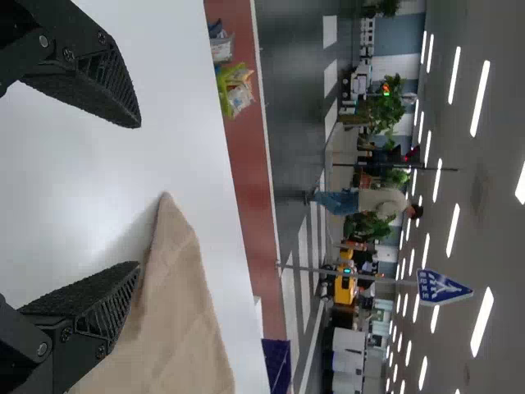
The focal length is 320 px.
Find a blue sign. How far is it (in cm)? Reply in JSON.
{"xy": [438, 289], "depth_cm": 314.8}
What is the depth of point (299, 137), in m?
4.568
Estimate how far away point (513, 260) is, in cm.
388.7
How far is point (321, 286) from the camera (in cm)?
741.0
